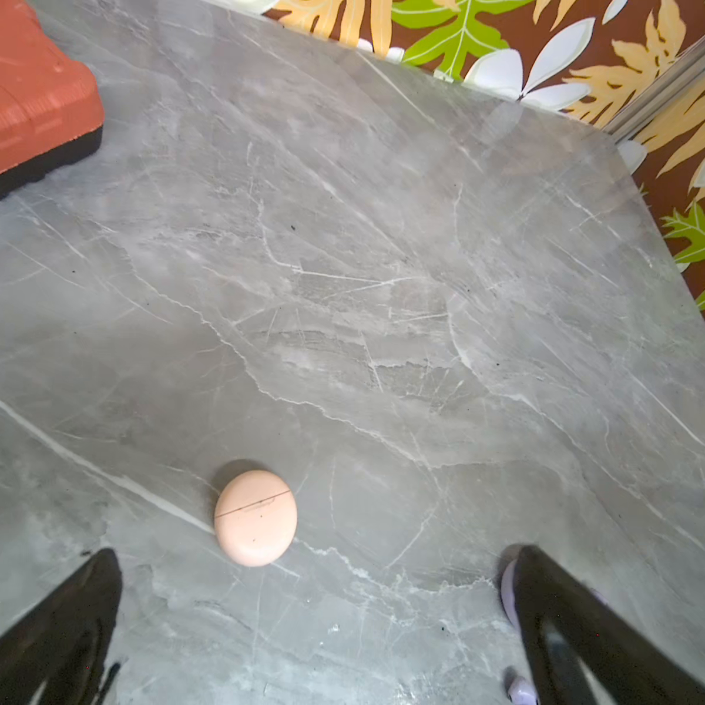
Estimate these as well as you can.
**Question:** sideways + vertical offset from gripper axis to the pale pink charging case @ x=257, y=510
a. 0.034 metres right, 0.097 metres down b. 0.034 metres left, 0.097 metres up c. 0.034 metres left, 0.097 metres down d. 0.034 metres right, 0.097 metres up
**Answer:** c

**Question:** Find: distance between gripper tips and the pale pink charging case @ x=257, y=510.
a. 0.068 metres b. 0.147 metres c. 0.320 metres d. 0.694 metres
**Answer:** b

